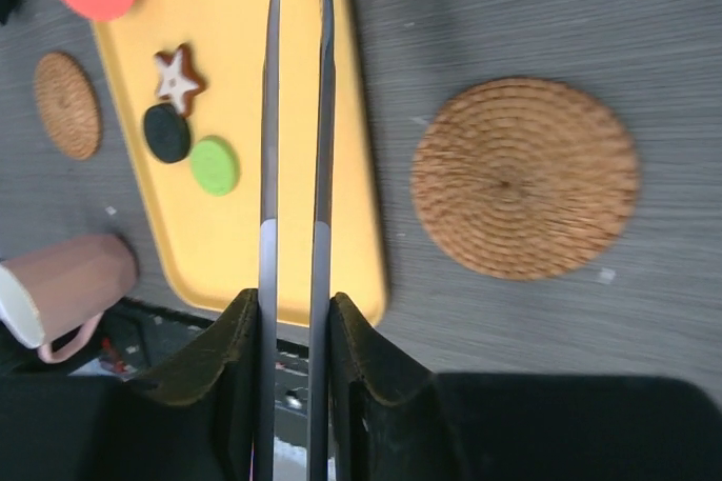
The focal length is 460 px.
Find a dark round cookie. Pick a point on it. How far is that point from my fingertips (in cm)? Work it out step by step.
Where the fingertips would meet: at (292, 302), depth ≈ 14.9 cm
Dark round cookie: at (166, 127), depth ≈ 34.8 cm
Forward = object depth - fingertip depth = 34.8 - 14.9 = 19.9 cm
Right of the fingertips ≈ -10.0 cm
Down from the fingertips ≈ -10.9 cm
Straight-line distance = sqrt(forward^2 + right^2 + down^2) = sqrt(19.9^2 + (-10.0)^2 + (-10.9)^2) = 24.8 cm
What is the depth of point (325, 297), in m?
0.134
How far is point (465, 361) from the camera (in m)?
0.293
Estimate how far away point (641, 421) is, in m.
0.032
